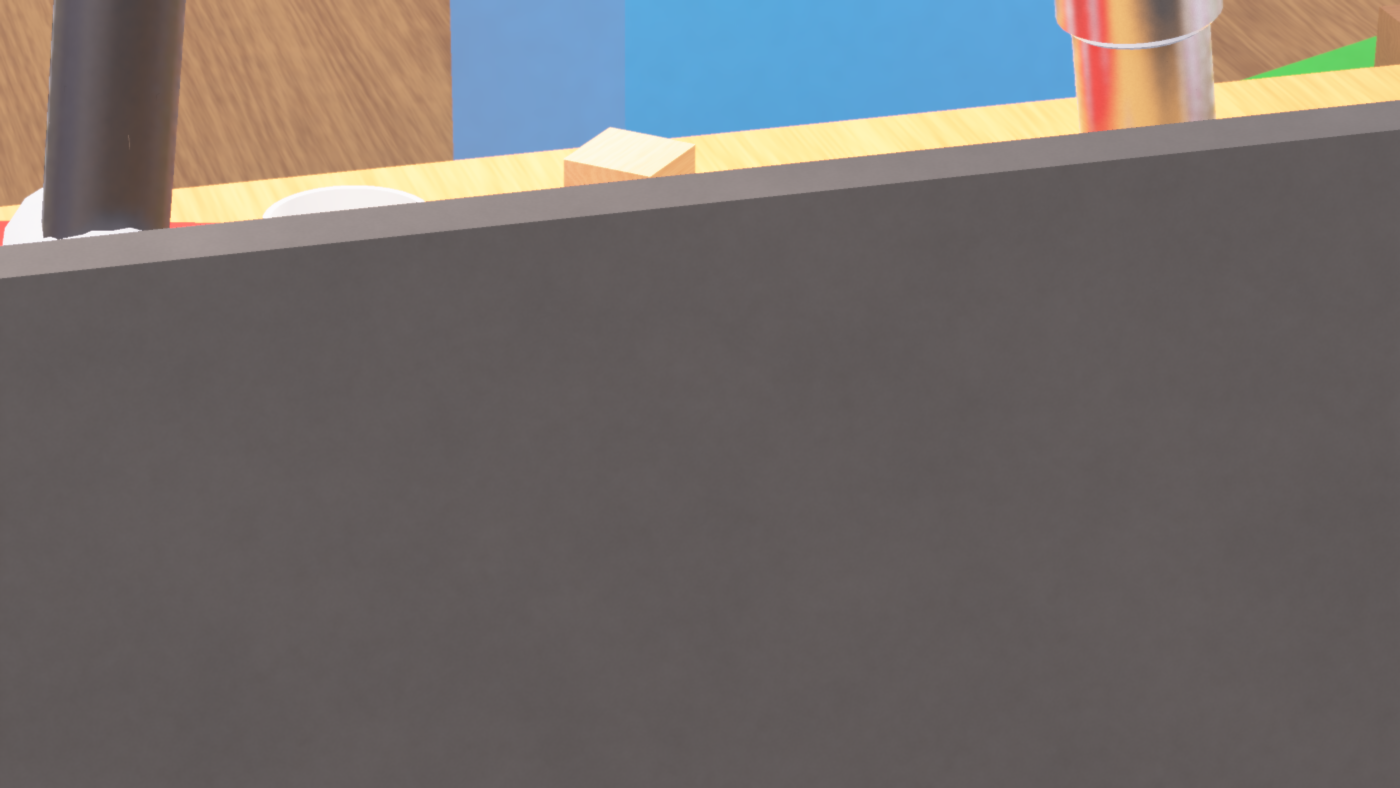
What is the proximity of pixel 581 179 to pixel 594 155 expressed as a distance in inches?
0.57

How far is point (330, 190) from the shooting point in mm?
1789

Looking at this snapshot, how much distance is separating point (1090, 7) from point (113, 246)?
667 mm

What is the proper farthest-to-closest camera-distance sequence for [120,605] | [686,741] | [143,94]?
[143,94] → [686,741] → [120,605]

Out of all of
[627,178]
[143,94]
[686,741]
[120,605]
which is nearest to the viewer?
[120,605]

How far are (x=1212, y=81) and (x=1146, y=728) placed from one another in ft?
1.777

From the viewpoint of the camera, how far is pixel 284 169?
13.996 feet

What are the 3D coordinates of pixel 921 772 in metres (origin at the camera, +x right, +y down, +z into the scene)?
(0.061, 0.103, 1.058)

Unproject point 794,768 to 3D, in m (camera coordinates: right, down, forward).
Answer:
(0.026, 0.101, 1.045)

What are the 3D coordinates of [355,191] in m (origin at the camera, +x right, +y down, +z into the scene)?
(-0.159, -0.094, 1.791)

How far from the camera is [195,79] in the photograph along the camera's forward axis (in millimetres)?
4517

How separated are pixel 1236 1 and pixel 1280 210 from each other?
3.831 meters

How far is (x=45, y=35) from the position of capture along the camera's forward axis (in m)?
4.649

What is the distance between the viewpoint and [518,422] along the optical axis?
0.977 m

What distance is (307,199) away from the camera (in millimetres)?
1785

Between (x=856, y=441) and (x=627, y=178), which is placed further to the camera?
(x=627, y=178)

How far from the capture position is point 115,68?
137.5 centimetres

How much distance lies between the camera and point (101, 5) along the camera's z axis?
136.6 cm

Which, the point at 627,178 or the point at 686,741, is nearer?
the point at 686,741

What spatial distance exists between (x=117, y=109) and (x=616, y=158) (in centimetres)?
54.7

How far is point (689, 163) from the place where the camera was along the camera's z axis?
1.918 meters

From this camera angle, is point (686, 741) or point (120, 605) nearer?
point (120, 605)

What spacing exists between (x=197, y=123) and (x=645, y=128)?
1.135 meters
